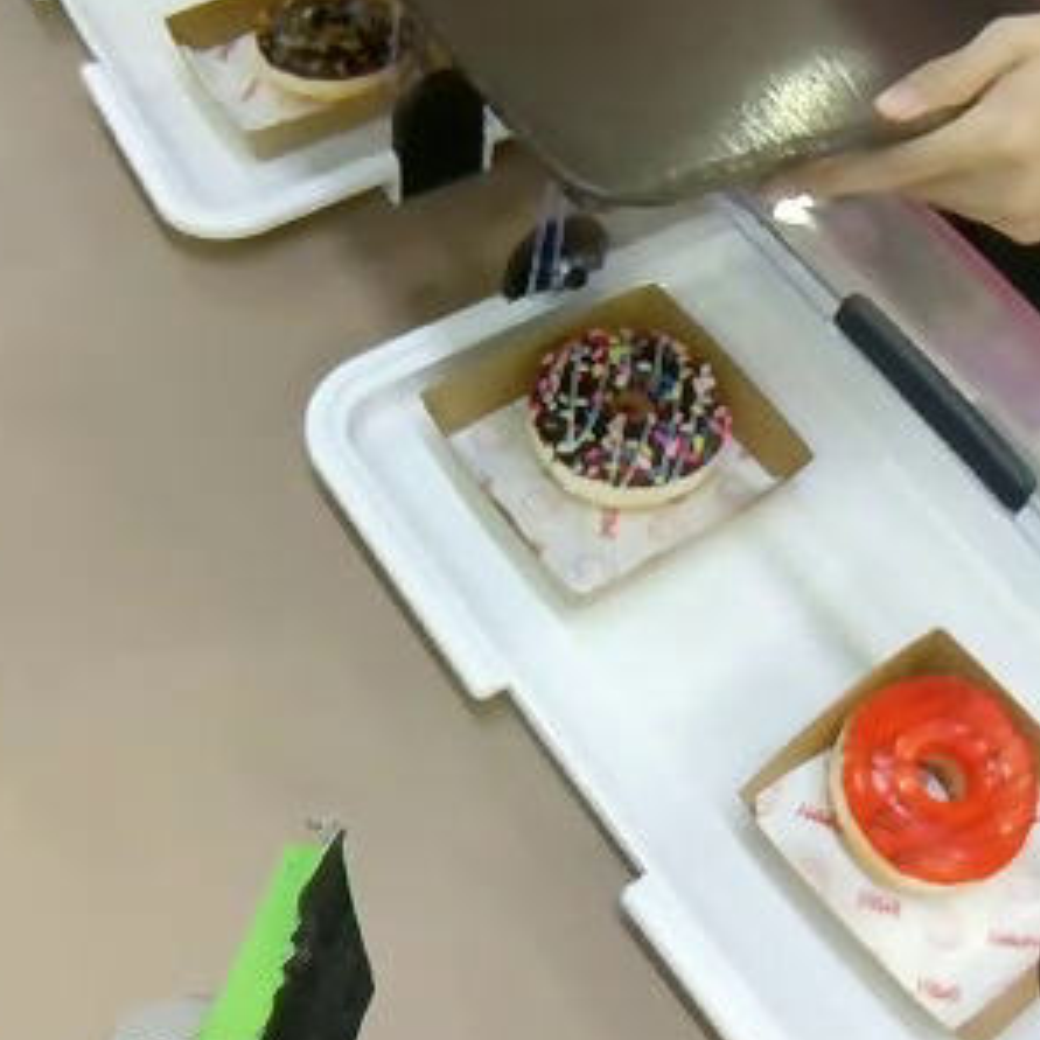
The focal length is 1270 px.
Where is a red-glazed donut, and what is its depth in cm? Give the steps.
Location: (936, 789)
Endpoints: (916, 682), (950, 889)
Size in pixels = √((950 - 916)² + (889 - 682)²) = 210 px
Real size ≈ 9.0 cm
Distance from the camera = focal length · real size / size in pixels = 1270 · 9.0 / 210 = 54.4 cm
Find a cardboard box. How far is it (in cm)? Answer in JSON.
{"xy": [491, 379], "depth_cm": 60.4}
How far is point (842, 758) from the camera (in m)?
0.522
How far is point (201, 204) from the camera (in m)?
0.633
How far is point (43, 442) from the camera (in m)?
0.568
